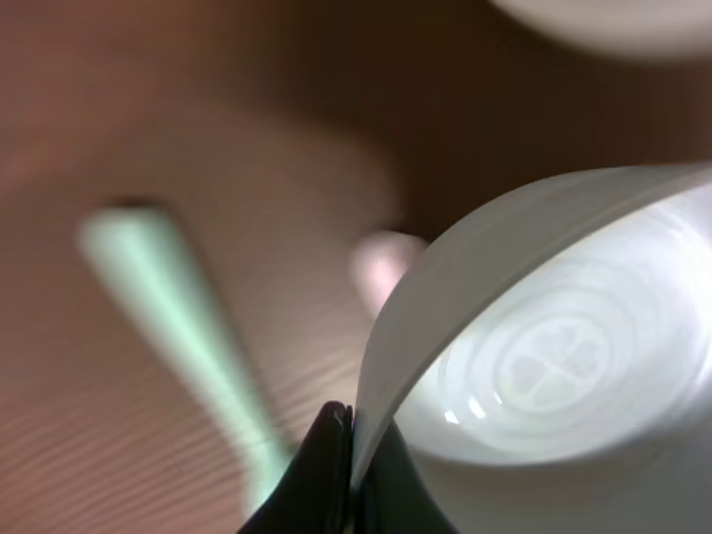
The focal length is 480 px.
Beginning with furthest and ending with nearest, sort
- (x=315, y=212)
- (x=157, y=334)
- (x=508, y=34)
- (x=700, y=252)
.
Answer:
1. (x=157, y=334)
2. (x=315, y=212)
3. (x=508, y=34)
4. (x=700, y=252)

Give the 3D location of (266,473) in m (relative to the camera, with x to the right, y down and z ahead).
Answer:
(-0.038, 0.087, 0.202)

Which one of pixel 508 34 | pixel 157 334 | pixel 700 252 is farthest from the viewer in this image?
pixel 157 334

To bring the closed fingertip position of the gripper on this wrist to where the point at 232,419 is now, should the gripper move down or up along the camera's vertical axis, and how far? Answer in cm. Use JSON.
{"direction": "down", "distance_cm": 2.7}

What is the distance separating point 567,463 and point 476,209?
3.14 inches

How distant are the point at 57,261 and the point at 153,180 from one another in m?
0.054

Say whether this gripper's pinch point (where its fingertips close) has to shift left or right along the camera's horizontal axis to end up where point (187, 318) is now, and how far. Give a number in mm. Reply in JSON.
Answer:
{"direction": "left", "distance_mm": 63}

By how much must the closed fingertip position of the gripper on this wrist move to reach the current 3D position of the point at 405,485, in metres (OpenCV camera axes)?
(0.008, -0.005, -0.030)

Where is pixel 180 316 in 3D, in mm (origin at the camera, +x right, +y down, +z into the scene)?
(-68, 19, 184)

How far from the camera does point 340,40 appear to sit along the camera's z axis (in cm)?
15.1

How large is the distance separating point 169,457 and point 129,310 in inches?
2.67

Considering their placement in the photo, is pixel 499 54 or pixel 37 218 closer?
pixel 499 54

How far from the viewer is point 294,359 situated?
7.27 inches

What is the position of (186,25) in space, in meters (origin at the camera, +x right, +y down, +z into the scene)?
(-0.055, -0.078, 0.154)

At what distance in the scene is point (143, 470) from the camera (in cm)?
20.8

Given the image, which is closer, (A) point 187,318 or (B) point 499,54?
(B) point 499,54

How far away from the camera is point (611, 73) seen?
14.6 cm

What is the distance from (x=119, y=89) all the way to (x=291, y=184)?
0.067 meters

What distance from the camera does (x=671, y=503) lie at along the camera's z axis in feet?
0.395

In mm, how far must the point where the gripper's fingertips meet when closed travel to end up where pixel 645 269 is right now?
79

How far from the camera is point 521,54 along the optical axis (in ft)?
0.481

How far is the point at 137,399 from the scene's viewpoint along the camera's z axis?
198 mm

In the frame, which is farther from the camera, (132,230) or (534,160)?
(132,230)

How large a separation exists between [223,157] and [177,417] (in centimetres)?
10.9

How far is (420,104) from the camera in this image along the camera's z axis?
6.05 inches

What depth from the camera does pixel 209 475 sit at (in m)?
0.205
